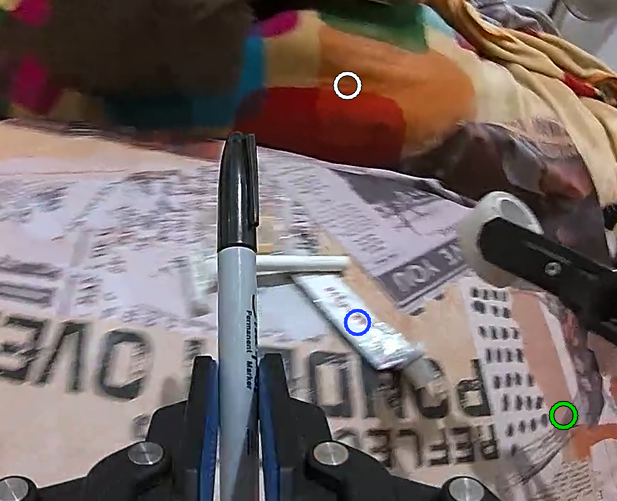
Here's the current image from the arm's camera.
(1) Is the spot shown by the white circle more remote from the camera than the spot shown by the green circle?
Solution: yep
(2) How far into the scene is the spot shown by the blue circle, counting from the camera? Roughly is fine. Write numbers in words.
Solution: twenty-six centimetres
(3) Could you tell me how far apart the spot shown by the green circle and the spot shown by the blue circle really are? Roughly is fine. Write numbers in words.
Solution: seventeen centimetres
